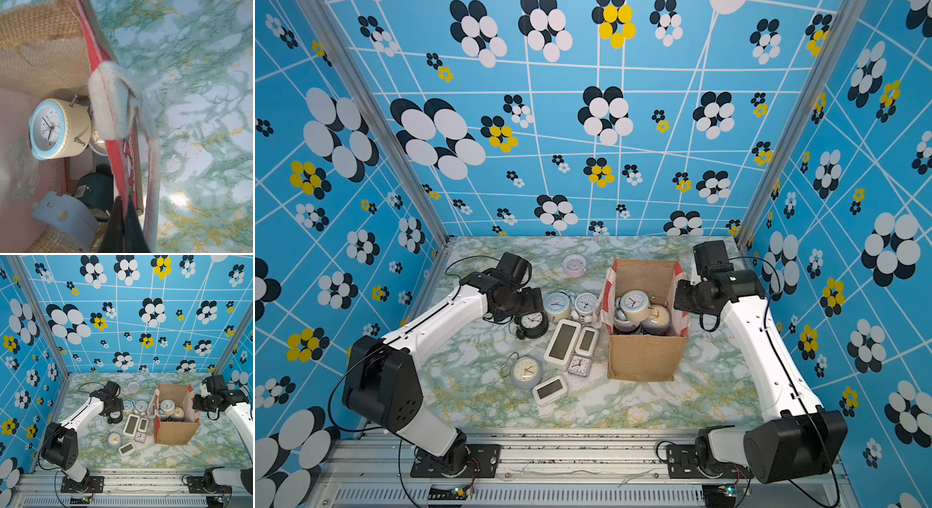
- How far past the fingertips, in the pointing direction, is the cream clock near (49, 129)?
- Estimated 11.1 cm.
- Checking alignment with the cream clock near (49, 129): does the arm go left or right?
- Left, as far as I can tell.
